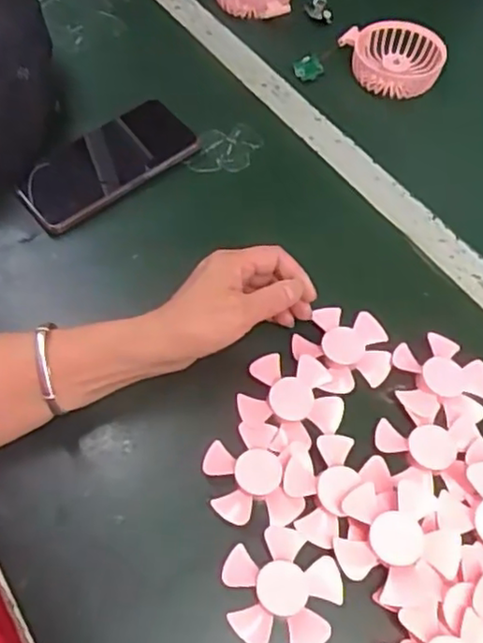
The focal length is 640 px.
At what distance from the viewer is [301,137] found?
0.610 meters

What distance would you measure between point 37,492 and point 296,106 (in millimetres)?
427

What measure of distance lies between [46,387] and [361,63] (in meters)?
0.451

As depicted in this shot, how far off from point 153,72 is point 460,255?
1.121ft

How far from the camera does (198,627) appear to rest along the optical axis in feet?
1.286

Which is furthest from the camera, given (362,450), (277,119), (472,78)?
(472,78)

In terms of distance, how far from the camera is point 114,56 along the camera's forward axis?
0.640m

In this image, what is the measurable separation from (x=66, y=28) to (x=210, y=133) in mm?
215

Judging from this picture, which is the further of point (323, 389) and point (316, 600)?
point (323, 389)

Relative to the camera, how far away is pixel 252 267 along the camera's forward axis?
0.460 metres

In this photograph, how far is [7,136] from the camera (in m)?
0.555

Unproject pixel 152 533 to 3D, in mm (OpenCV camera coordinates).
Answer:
(-60, 141, 424)

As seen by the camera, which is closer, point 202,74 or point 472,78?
point 202,74

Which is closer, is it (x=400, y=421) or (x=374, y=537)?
(x=374, y=537)

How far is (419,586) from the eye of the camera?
38.9cm

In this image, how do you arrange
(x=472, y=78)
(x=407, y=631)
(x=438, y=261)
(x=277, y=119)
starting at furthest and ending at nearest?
1. (x=472, y=78)
2. (x=277, y=119)
3. (x=438, y=261)
4. (x=407, y=631)

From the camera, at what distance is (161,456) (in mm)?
447

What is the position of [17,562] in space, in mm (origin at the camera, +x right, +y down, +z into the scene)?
(-146, 157, 409)

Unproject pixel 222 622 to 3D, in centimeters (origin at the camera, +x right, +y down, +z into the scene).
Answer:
(-1.2, 18.4, 39.2)

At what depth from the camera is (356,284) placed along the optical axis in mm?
524

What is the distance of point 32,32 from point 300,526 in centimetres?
48.4

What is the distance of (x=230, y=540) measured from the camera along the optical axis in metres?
0.416

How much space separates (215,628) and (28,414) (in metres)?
0.180
